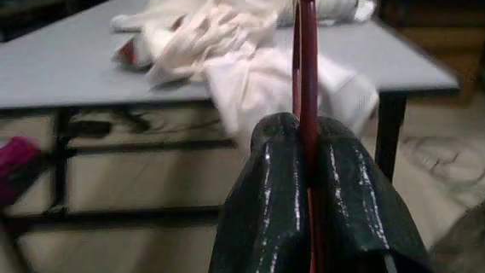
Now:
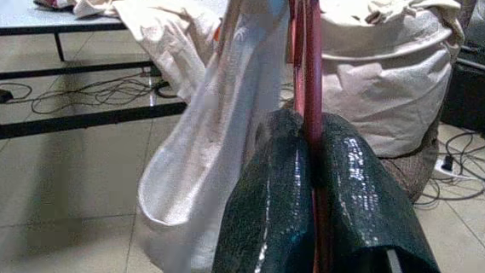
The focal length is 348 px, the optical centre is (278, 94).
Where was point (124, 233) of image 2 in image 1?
out of view
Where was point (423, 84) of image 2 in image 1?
out of view
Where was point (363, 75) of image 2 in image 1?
out of view
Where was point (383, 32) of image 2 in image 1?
out of view
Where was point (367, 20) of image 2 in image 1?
out of view
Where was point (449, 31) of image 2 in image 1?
out of view
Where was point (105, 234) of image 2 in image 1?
out of view
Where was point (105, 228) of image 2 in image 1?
out of view
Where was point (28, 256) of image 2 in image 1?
out of view
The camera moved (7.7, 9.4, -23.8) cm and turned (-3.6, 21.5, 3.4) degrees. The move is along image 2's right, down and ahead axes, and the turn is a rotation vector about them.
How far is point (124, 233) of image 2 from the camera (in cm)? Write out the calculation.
In image 1: out of view, so can't triangulate
Depth ~ 99.0 cm
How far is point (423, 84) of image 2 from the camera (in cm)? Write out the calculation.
In image 1: out of view, so can't triangulate
Depth ~ 69.3 cm
